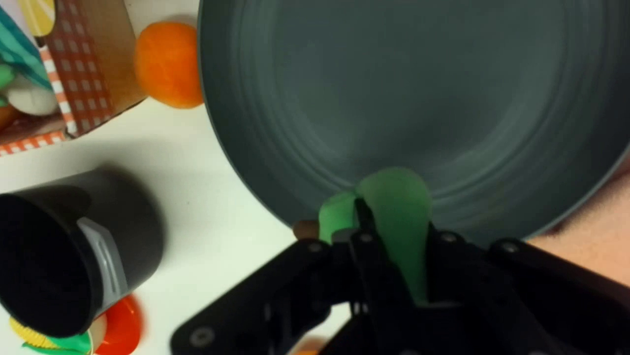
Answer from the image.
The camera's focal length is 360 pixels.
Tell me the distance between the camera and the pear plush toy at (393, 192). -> That's 0.154 m.
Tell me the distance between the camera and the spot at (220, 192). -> That's 0.298 m.
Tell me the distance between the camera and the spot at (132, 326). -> That's 0.356 m.
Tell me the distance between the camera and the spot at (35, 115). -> That's 0.254 m.
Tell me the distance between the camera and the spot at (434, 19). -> That's 0.220 m.
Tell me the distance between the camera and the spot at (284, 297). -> That's 0.100 m.
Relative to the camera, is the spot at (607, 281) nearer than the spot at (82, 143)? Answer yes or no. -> Yes.
